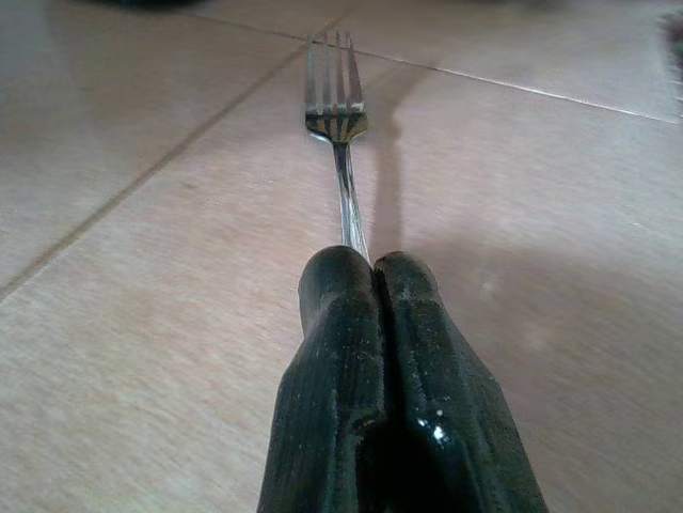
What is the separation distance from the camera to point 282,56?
0.675ft

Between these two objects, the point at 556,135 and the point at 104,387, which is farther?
the point at 556,135

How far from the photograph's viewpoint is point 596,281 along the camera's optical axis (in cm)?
12.8

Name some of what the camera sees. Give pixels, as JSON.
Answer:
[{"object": "silver metal fork", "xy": [338, 160]}]

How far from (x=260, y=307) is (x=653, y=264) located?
12.0 centimetres

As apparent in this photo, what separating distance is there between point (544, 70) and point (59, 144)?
21.5 centimetres

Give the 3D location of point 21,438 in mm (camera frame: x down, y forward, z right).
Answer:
(39, 93, -70)

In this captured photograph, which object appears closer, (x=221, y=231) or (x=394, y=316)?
(x=394, y=316)

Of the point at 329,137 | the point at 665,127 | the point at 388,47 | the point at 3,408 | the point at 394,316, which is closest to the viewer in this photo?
the point at 394,316

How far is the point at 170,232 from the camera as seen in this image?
133mm

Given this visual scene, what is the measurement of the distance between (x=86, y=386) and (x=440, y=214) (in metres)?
0.110

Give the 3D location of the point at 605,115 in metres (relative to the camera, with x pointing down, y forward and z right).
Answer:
(-0.061, 0.187, 0.113)

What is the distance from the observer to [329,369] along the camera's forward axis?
0.059 meters

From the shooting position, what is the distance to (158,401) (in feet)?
0.326

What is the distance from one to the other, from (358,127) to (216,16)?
0.418 feet

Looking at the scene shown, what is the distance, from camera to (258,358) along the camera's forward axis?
107 mm

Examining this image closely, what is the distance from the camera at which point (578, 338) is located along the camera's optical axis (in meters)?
0.115

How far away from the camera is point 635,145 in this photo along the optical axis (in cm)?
17.4
